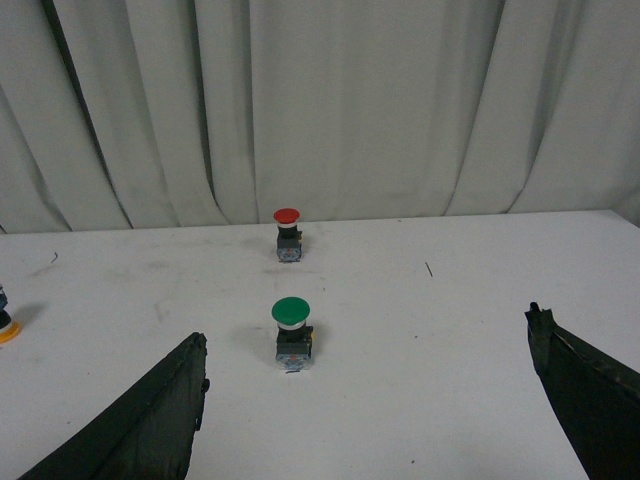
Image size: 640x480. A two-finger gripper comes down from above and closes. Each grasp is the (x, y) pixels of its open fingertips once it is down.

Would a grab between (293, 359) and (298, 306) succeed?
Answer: Yes

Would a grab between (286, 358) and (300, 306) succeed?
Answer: Yes

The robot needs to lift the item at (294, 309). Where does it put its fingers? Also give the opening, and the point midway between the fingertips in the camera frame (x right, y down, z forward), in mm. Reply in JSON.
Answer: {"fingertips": [[251, 341], [333, 326]], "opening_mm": 84, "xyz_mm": [-28, 90, 406]}

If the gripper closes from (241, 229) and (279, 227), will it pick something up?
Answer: No

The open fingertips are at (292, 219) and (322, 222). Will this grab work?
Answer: No

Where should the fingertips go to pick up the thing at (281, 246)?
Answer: [[268, 233], [306, 230]]

